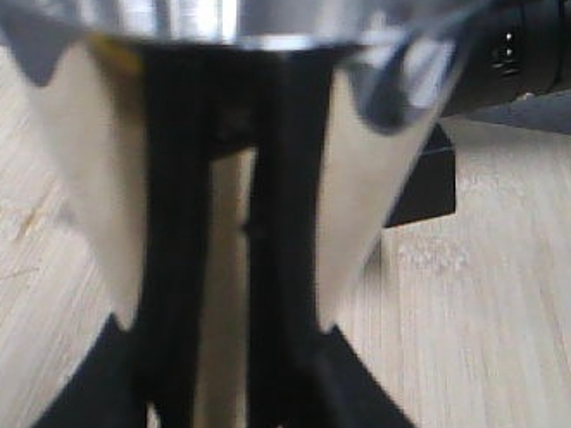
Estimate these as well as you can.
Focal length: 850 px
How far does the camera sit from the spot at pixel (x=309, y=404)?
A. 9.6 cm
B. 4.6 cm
A
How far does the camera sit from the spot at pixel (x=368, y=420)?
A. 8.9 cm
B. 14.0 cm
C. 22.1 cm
A
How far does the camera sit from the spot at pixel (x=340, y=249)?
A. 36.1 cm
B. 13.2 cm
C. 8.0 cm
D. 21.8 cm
C
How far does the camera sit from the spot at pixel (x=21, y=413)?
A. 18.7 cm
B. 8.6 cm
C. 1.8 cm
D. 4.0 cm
A
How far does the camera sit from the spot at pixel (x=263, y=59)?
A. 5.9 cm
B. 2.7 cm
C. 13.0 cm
A
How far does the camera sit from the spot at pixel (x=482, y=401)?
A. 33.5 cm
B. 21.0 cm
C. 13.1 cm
B
